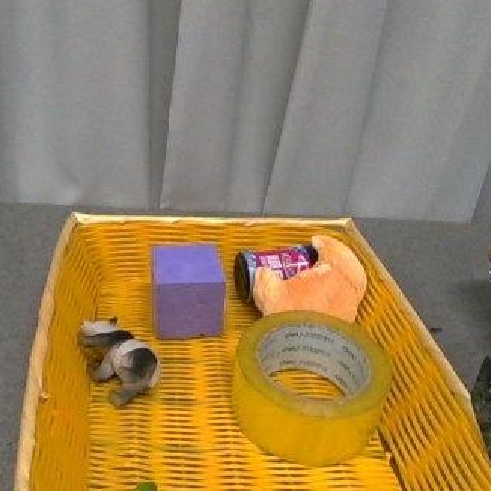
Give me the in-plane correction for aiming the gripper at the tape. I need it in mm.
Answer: 92 millimetres to the right, 227 millimetres down.
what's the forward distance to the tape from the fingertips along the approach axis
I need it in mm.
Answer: 211 millimetres.
